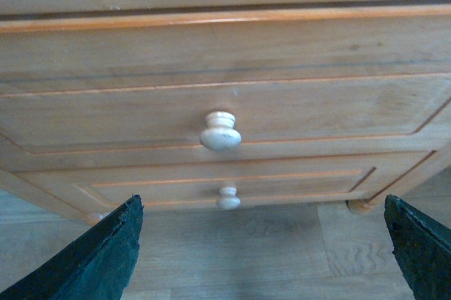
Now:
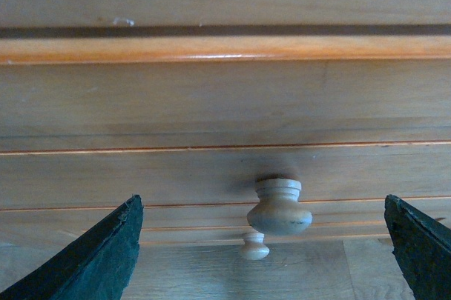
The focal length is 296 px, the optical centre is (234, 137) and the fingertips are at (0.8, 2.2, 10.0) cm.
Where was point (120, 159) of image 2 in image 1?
[117, 95]
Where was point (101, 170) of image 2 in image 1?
[105, 106]
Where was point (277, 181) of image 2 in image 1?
[217, 113]
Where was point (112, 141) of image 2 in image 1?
[111, 81]
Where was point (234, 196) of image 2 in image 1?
[196, 133]
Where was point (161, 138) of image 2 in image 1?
[139, 78]
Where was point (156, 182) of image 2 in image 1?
[141, 118]
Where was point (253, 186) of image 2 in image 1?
[204, 119]
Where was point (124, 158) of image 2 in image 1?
[119, 94]
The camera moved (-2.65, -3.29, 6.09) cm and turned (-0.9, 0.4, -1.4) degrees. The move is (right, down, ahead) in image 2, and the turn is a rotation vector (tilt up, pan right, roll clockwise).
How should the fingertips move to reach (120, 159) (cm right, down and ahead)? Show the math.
In image 1: (117, 95)
Lens distortion: small
Without the rotation = (117, 95) rotated by (0.9, -0.4, 1.4) degrees = (115, 87)
Shift in y = 87 - 159 = -72 px
Pixels from centre = 87 - 137 = -50 px
Depth = (focal length × move down - pixels from centre × move ahead) / shift = (296 × (-3.29) - (-50) × 6.09) / (-72) = (-973.84 - (-304.5)) / (-72) = -669.34 / (-72) = 9.3 cm
Right of the camera = (x - centre x) × depth / focal length = (120 - 234) × 9.3 / 296 = -3.6 cm
Down from the camera = (y - centre y) × depth / focal length = (159 - 137) × 9.3 / 296 = 0.7 cm
From the fingertips = (right, down, depth) - fingertips = (-3.6, 0.7, 9.3) - (0.8, 2.2, 10.0) = (-4.4, -1.5, -0.7) cm
If I closed now, would that point be between the fingertips? maybe
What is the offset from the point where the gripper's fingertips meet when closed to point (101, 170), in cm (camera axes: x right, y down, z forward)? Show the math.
In image 1: (105, 106)
Lens distortion: small
Without the rotation = (105, 106) rotated by (0.9, -0.4, 1.4) degrees = (103, 98)
Shift in y = 98 - 170 = -72 px
Pixels from centre = 98 - 137 = -39 px
Depth = (focal length × move down - pixels from centre × move ahead) / shift = (296 × (-3.29) - (-39) × 6.09) / (-72) = (-973.84 - (-237.51)) / (-72) = -736.33 / (-72) = 10.2 cm
Right of the camera = (x - centre x) × depth / focal length = (101 - 234) × 10.2 / 296 = -4.6 cm
Down from the camera = (y - centre y) × depth / focal length = (170 - 137) × 10.2 / 296 = 1.1 cm
From the fingertips = (right, down, depth) - fingertips = (-4.6, 1.1, 10.2) - (0.8, 2.2, 10.0) = (-5.4, -1.1, 0.2) cm
If I closed now, would that point be between the fingertips? no
